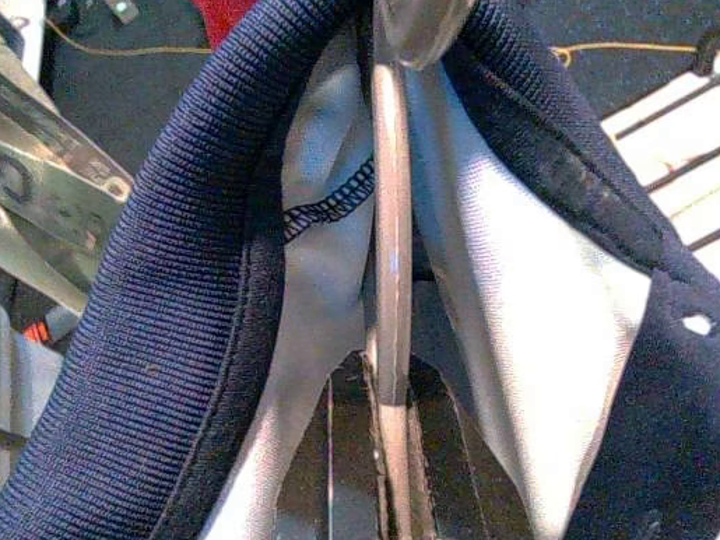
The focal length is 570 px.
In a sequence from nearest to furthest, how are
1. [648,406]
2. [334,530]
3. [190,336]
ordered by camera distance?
[334,530]
[190,336]
[648,406]

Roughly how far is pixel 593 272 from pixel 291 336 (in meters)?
0.06

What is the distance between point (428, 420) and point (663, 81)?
1.04 metres

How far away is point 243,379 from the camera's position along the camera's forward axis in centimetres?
9.2

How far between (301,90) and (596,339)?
7.6 cm

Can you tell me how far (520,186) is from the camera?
10.9cm

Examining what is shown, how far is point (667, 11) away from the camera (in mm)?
996

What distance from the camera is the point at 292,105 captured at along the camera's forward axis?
0.09 metres

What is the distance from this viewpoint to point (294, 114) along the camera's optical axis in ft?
0.30

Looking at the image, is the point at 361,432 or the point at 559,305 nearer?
the point at 361,432

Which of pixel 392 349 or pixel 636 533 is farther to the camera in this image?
pixel 636 533

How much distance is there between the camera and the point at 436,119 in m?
0.10

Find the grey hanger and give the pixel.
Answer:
[390,239]

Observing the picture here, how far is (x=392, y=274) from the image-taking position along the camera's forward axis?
8.4 cm

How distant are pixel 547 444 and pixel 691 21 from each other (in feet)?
3.59

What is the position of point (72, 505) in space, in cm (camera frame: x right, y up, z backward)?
(-4.8, -3.9, -9.0)

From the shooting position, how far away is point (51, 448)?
0.09 metres

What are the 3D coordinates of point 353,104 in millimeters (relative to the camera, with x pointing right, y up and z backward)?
(-1, 27, -95)
